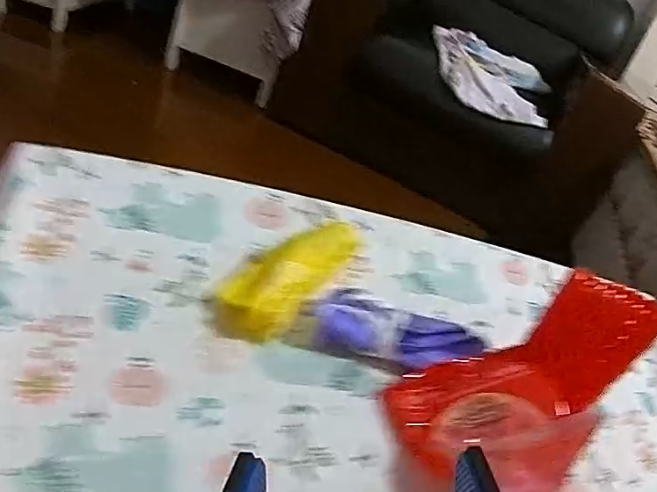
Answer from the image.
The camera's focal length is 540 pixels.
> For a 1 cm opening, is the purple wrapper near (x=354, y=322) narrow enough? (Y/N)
N
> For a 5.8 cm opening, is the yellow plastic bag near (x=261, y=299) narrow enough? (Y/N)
Y
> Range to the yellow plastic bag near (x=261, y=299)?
roughly 25.9 cm
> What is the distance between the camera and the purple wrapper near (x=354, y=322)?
roughly 27.5 cm
